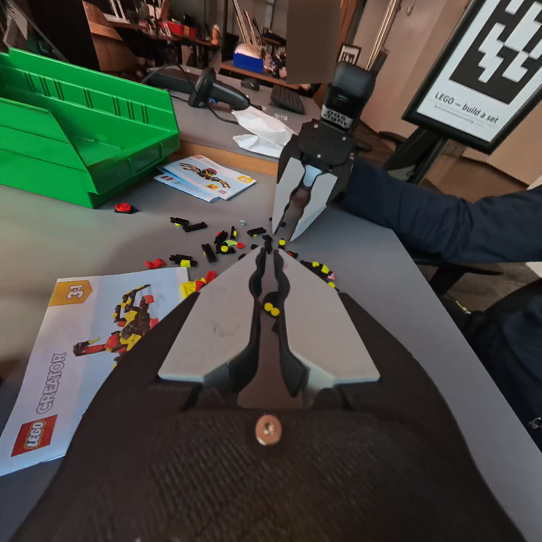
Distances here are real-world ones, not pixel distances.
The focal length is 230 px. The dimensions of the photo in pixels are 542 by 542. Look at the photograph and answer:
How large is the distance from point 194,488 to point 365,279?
279 millimetres

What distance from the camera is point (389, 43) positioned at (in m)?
4.95

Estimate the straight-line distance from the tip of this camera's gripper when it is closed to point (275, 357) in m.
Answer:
0.09

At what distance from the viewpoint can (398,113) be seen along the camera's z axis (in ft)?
14.66

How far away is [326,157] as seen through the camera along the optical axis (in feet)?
0.95

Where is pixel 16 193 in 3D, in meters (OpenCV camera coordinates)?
(-0.295, -0.089, 0.263)

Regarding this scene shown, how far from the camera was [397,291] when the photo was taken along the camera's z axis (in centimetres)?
28.2

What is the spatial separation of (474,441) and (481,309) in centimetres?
178.0

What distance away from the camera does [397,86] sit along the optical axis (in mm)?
4485

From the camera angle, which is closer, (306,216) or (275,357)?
(275,357)

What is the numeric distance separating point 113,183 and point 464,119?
2.454ft

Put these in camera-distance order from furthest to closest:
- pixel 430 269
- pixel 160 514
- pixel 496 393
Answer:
pixel 430 269 → pixel 496 393 → pixel 160 514

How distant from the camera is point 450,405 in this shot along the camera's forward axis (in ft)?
0.62

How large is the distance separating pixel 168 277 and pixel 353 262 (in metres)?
0.23

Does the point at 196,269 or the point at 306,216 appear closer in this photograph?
the point at 196,269

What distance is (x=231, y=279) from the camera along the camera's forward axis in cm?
10.2

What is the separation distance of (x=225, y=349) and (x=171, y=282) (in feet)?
0.54

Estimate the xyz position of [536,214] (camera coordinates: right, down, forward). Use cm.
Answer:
(39.1, -8.3, 33.5)

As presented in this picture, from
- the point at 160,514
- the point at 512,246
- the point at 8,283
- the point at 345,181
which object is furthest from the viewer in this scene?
the point at 512,246

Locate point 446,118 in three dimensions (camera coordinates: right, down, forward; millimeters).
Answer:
(423, -366, 548)

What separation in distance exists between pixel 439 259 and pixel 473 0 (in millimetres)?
493

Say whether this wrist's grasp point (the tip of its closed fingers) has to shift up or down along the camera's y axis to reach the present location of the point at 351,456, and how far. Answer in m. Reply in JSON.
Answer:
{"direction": "down", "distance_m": 0.052}

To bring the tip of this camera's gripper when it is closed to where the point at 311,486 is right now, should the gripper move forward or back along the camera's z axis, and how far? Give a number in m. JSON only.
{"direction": "back", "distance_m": 0.110}

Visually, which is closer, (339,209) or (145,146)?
(145,146)

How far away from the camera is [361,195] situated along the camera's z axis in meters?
0.39

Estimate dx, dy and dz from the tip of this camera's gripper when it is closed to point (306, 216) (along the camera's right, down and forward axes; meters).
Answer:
(0.045, -0.053, 0.134)

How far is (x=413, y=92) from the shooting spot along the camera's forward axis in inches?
167.52
